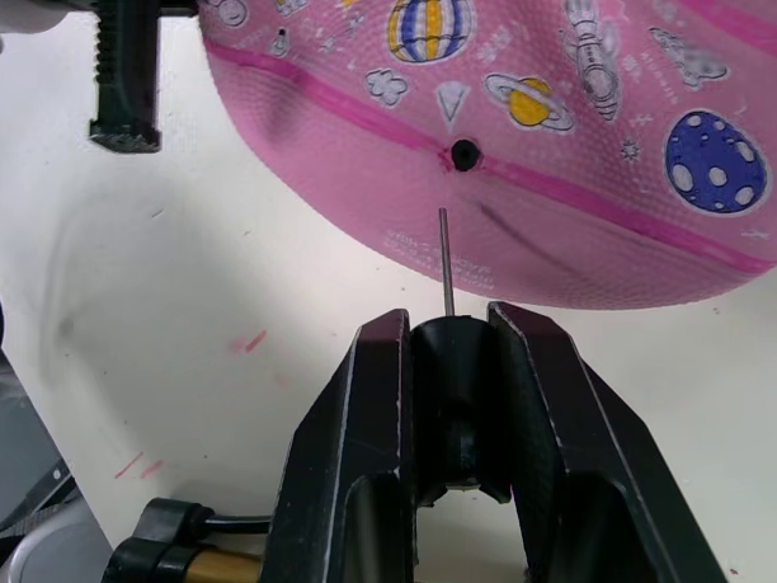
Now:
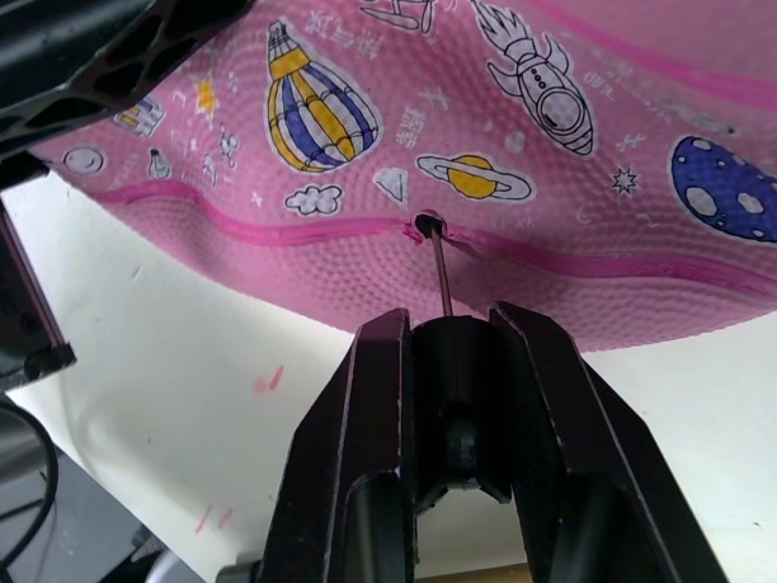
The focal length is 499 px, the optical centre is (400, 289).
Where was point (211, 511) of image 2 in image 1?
[139, 459]
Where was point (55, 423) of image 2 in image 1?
[12, 337]
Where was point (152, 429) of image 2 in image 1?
[113, 363]
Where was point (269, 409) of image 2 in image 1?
[238, 368]
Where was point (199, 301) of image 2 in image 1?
[208, 253]
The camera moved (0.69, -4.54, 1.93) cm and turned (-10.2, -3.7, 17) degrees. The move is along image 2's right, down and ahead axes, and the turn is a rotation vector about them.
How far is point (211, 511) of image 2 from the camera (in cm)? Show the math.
Same point in image 1: (139, 459)
Lens distortion: small
Without the rotation = (139, 459) rotated by (10.2, 3.7, -17) degrees = (234, 420)
Parallax in y = 420 - 511 = -91 px
Pixels from centre = 420 - 289 = 131 px
Depth = (focal length × move down - pixels from centre × move ahead) / parallax = (499 × (-4.54) - 131 × 1.93) / (-91) = (-2265.46 - 252.83) / (-91) = -2518.29 / (-91) = 27.7 cm
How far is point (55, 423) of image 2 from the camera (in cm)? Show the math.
Same point in image 1: (12, 337)
Lens distortion: too large to triangulate
Depth by eye ≈ 31.8 cm
